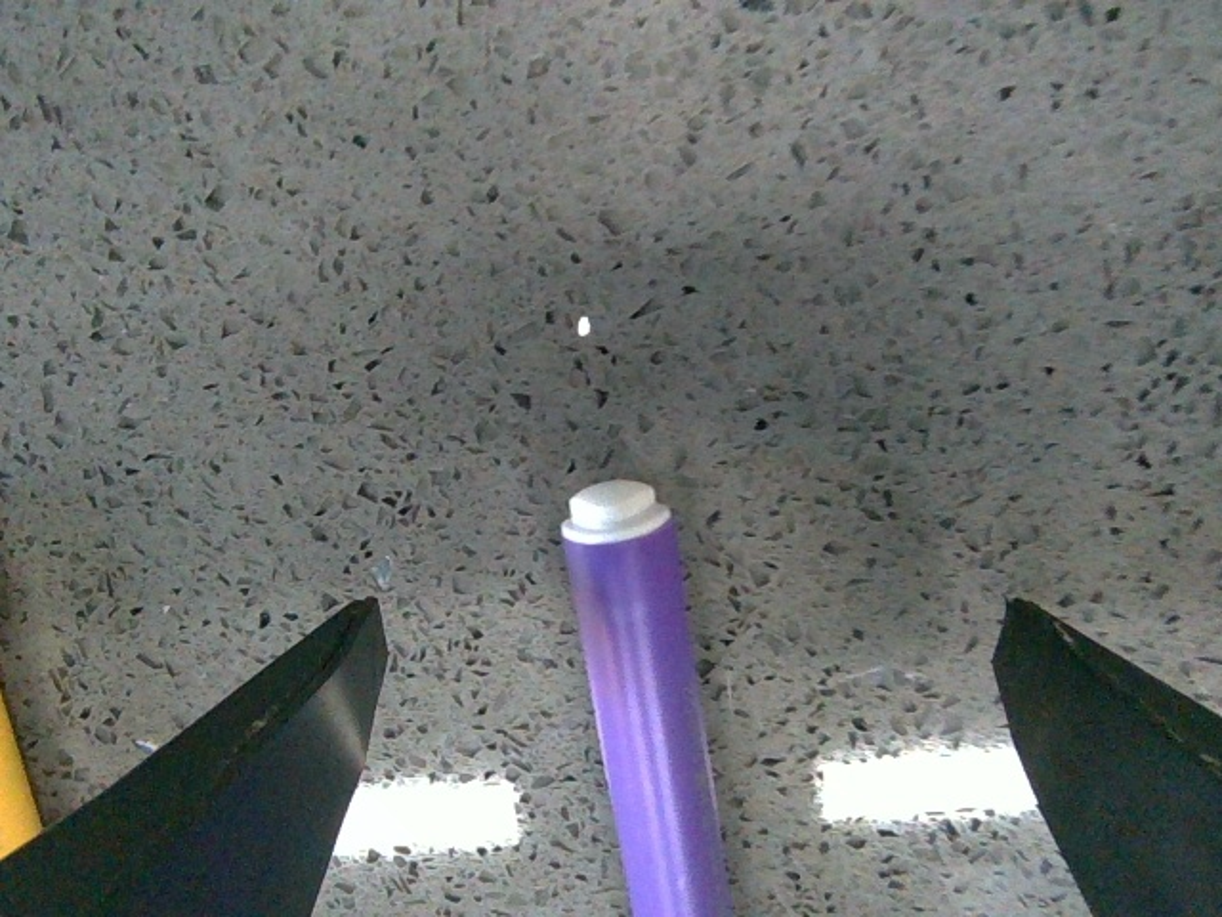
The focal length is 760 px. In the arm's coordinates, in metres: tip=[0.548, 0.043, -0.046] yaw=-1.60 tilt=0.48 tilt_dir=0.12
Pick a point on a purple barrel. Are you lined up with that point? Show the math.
Purple barrel: at (621, 539)
Where the gripper would land: (676, 624)
Error right in the picture ≈ -0.007 m
Error up in the picture ≈ 0.012 m
Picture right, in the arm's axes = (cos(yaw), sin(yaw)) = (cos(-1.60), sin(-1.60)) = (-0.029, -1.000)
Picture up, in the arm's axes = (-sin(yaw), cos(yaw)) = (1.000, -0.029)
Move = error right × picture right + error up × picture up = -0.007 × (-0.029, -1.000) + 0.012 × (1.000, -0.029) = (0.012, 0.007) m
Goal = tip + move = (0.548, 0.043) + (0.012, 0.007) = (0.560, 0.050) m
Length of the move = √(0.012² + 0.007²) = 0.014 m
Lined up (within 0.02 m)? 0.014 < 0.02, so yes
